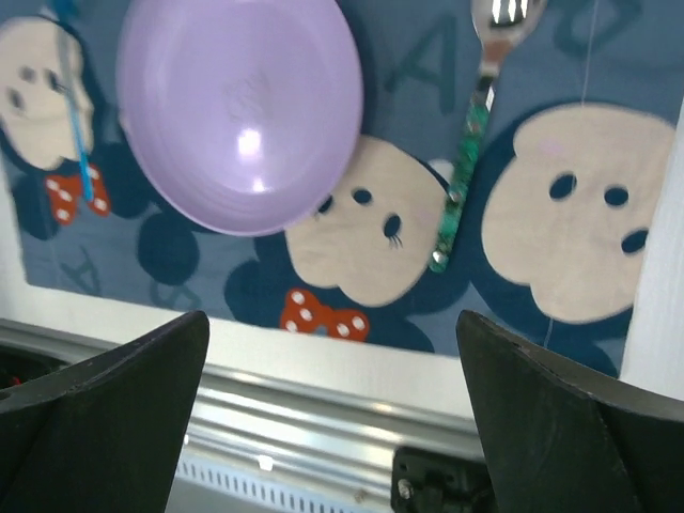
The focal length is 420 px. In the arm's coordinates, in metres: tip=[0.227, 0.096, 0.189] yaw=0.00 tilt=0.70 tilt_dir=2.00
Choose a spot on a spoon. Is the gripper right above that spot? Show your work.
Spoon: pixel (504, 21)
Where the gripper would land: (413, 233)
Error right in the image ≈ 0.052 m
Error up in the image ≈ 0.136 m
Image right, in the arm's axes = (cos(yaw), sin(yaw)) = (cos(0.00), sin(0.00)) = (1.000, 0.000)
Image up, in the arm's axes = (-sin(yaw), cos(yaw)) = (0.000, 1.000)
Move = error right * image right + error up * image up = 0.052 * (1.000, 0.000) + 0.136 * (0.000, 1.000) = (0.052, 0.136) m
Goal = tip + move = (0.227, 0.096) + (0.052, 0.136) = (0.279, 0.232) m
Distance to move = sqrt(0.052^2 + 0.136^2) = 0.146 m
Lined up (within 0.02 m)? 0.146 >= 0.02, so no
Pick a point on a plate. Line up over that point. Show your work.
Plate: pixel (241, 91)
Where the gripper would land: (413, 233)
Error right in the image ≈ -0.135 m
Error up in the image ≈ 0.103 m
Image right, in the arm's axes = (cos(yaw), sin(yaw)) = (cos(0.00), sin(0.00)) = (1.000, 0.000)
Image up, in the arm's axes = (-sin(yaw), cos(yaw)) = (0.000, 1.000)
Move = error right * image right + error up * image up = -0.135 * (1.000, 0.000) + 0.103 * (0.000, 1.000) = (-0.135, 0.103) m
Goal = tip + move = (0.227, 0.096) + (-0.135, 0.103) = (0.092, 0.199) m
Distance to move = sqrt((-0.135)^2 + 0.103^2) = 0.170 m
Lined up to begin with (within 0.02 m)? 0.170 >= 0.02, so no
